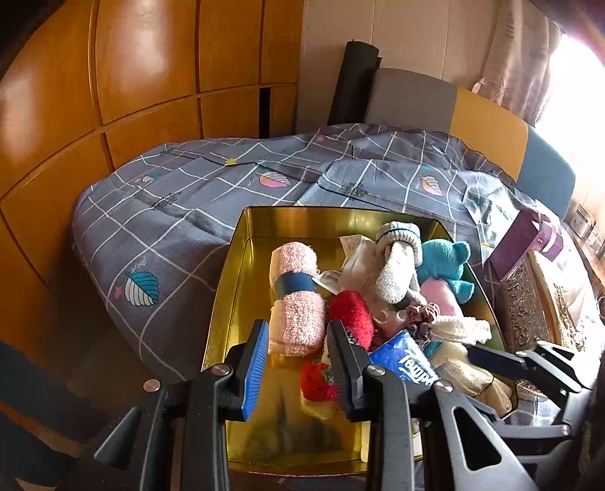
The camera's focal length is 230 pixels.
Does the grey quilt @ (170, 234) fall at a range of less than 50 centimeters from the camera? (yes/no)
Yes.
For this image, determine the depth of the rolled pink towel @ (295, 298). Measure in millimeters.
204 millimeters.
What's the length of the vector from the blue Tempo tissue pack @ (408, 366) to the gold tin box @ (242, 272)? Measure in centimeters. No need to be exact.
21 centimeters.
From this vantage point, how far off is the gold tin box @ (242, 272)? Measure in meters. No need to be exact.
0.28 meters.
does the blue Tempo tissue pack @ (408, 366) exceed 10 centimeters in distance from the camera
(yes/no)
Yes.
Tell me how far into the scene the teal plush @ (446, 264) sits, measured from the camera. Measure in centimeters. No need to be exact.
21 centimeters.
